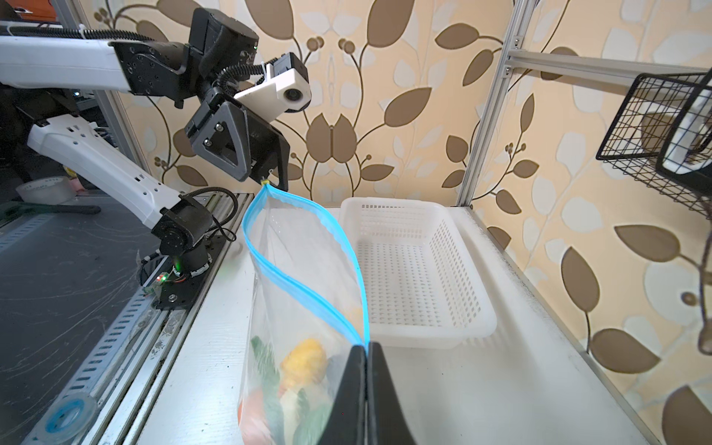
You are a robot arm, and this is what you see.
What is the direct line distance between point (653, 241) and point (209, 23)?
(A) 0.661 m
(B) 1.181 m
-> (A) 0.661 m
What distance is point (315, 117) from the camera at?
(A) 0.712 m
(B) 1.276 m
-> (A) 0.712 m
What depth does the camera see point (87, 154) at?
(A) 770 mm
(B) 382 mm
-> (B) 382 mm
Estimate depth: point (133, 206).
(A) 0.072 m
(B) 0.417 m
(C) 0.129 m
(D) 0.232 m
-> (B) 0.417 m
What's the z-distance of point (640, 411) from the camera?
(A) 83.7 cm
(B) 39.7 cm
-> (B) 39.7 cm
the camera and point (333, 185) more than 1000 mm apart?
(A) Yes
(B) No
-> (B) No
